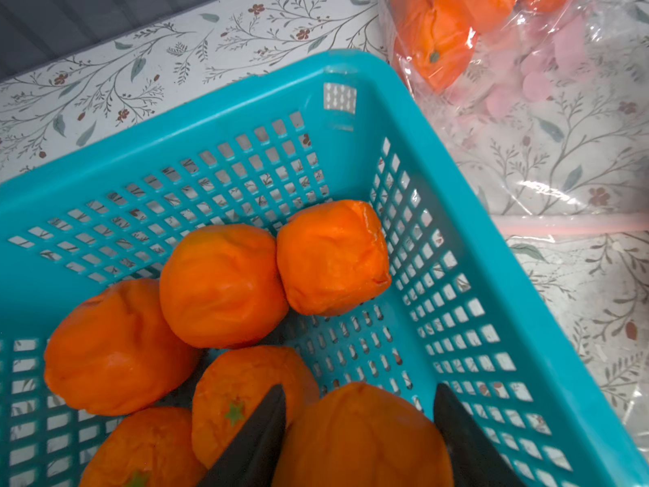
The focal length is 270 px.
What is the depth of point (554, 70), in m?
0.25
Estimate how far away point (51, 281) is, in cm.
16.1
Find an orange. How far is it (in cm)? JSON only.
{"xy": [118, 360], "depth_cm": 14.0}
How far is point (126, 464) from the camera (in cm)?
13.2
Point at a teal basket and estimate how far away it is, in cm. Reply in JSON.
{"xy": [315, 132], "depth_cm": 15.9}
